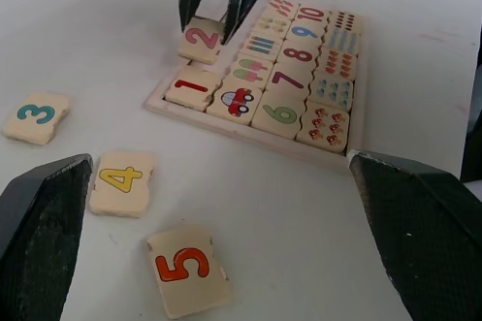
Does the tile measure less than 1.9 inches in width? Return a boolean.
true
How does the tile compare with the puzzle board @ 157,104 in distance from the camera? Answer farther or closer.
closer
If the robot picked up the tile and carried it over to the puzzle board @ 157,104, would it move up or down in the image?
up
